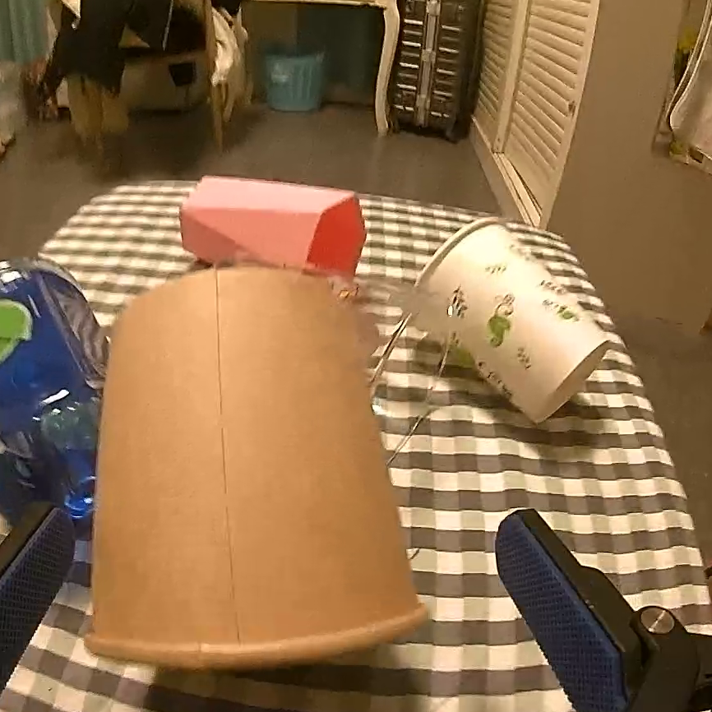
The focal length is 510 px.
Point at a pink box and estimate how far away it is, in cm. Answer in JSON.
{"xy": [235, 219], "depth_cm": 26.5}
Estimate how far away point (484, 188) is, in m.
1.663
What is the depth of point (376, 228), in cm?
35.4
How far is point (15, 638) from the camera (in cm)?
7.5
